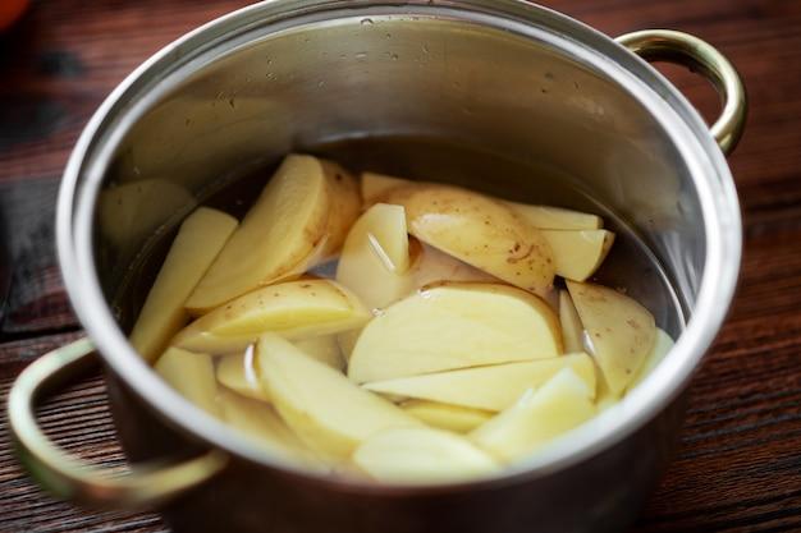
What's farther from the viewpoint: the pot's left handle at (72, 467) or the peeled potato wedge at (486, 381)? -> the peeled potato wedge
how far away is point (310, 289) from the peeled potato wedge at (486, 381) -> 2.6 inches
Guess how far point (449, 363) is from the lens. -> 19.6 inches
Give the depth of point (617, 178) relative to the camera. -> 21.7 inches
